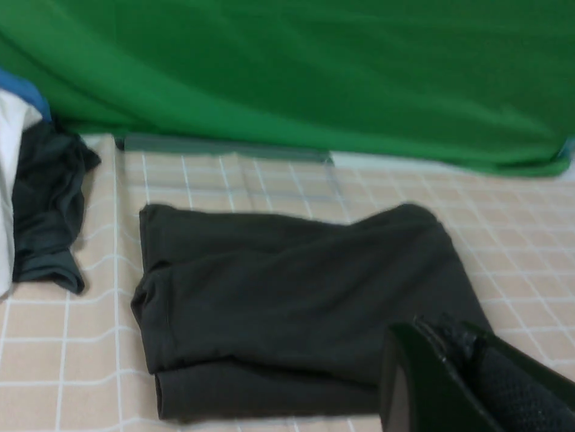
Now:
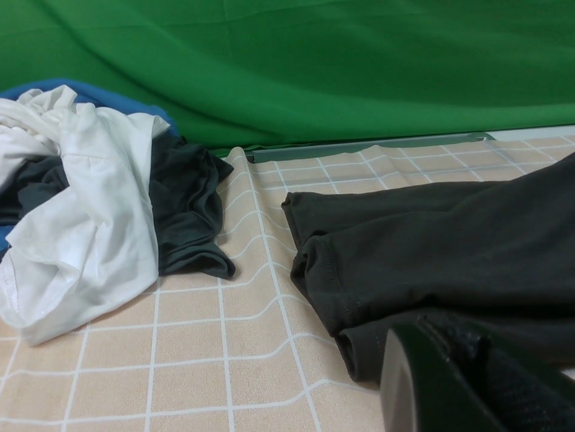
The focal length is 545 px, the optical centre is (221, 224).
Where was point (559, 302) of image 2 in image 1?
[319, 370]
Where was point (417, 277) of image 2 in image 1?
[228, 330]
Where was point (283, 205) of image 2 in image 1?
[141, 213]
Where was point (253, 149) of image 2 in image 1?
[125, 132]
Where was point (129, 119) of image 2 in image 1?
[0, 103]
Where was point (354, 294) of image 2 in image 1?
[175, 341]
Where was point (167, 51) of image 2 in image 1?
[51, 23]
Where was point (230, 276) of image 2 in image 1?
[79, 291]
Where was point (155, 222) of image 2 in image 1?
[14, 227]
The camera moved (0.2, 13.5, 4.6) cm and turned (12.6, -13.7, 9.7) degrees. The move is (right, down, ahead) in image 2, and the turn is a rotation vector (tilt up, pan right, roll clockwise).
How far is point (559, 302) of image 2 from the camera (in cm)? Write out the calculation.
In image 1: (319, 370)
Lens distortion: small
With the camera's turn undone = (319, 370) rotated by (-12.6, 13.7, -9.7) degrees = (518, 493)
Disparity in y = 493 − 302 = 191 px
Pixels from centre = 493 − 224 = 269 px
Depth = (focal length × move down − pixels from centre × move ahead) / disparity = (545 × 13.5 − 269 × 4.6) / 191 = (7357.5 − 1237.4) / 191 = 6120.1 / 191 = 32.0 cm
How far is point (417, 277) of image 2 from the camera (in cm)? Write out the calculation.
In image 1: (228, 330)
Lens distortion: small
With the camera's turn undone = (228, 330) rotated by (-12.6, 13.7, -9.7) degrees = (398, 454)
Disparity in y = 454 − 277 = 177 px
Pixels from centre = 454 − 224 = 230 px
Depth = (focal length × move down − pixels from centre × move ahead) / disparity = (545 × 13.5 − 230 × 4.6) / 177 = (7357.5 − 1058) / 177 = 6299.5 / 177 = 35.6 cm
